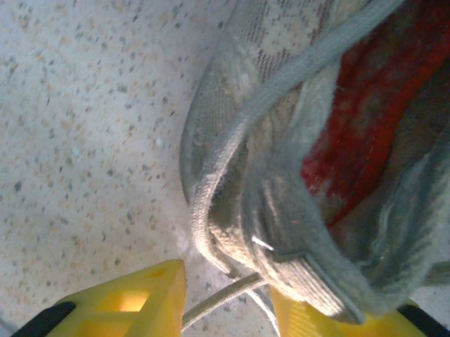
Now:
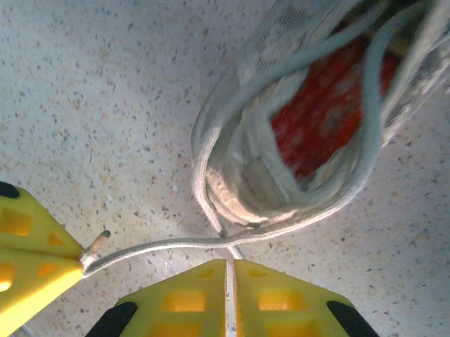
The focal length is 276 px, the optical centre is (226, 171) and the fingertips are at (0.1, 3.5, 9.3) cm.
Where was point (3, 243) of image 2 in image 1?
out of view
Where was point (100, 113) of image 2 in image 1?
[57, 36]
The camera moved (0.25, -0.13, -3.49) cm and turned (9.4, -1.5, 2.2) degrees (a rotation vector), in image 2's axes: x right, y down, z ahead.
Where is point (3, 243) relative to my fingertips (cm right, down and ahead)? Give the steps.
Same point in image 1: out of view, so can't triangulate
Depth ≈ 9.4 cm
Right of the camera = (x − centre x) × depth / focal length = (3 − 226) × 9.4 / 276 = -7.6 cm
Down from the camera = (y − centre y) × depth / focal length = (243 − 171) × 9.4 / 276 = 2.5 cm
Offset = (right, down, depth) − fingertips = (-7.6, 2.5, 9.4) − (0.1, 3.5, 9.3) = (-7.7, -1.0, 0.1) cm
Between the fingers? no
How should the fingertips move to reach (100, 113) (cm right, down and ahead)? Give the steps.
Same point in image 1: (57, 36)
Lens distortion: small
Without the rotation = (57, 36) rotated by (-9.4, 1.5, -2.2) degrees = (73, 96)
Shift in x = 73 − 100 = -27 px
Pixels from centre = 73 − 226 = -153 px
Depth = (focal length × move right − pixels from centre × move ahead) / shift = (276 × 0.25 − (-153) × (-3.49)) / (-27) = (69 − 533.97) / (-27) = -464.97 / (-27) = 17.2 cm
Right of the camera = (x − centre x) × depth / focal length = (100 − 226) × 17.2 / 276 = -7.9 cm
Down from the camera = (y − centre y) × depth / focal length = (113 − 171) × 17.2 / 276 = -3.6 cm
Offset = (right, down, depth) − fingertips = (-7.9, -3.6, 17.2) − (0.1, 3.5, 9.3) = (-8.0, -7.1, 7.9) cm
Between the fingers? no
